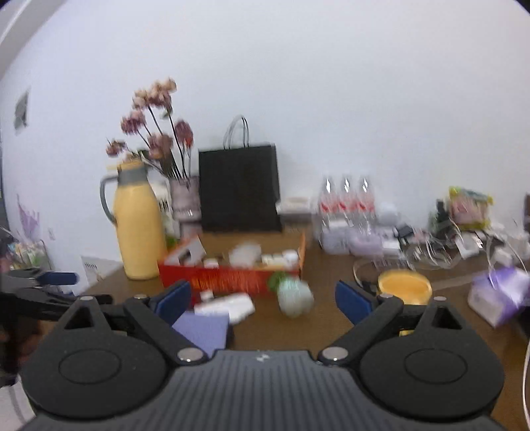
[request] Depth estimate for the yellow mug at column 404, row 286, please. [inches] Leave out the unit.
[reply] 14.6
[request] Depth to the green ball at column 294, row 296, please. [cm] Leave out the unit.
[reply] 41.8
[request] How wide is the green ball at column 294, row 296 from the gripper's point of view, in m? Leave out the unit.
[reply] 0.063
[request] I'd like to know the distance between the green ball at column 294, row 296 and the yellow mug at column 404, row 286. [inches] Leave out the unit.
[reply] 7.7
